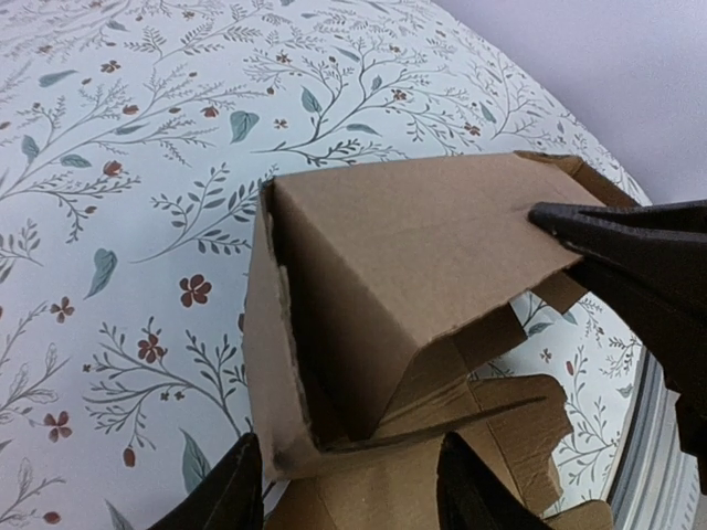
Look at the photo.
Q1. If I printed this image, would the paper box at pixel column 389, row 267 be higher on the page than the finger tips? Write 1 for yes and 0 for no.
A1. 1

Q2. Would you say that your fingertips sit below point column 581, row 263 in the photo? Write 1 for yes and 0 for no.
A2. 1

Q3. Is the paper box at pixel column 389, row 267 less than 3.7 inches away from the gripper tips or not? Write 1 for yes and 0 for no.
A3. 1

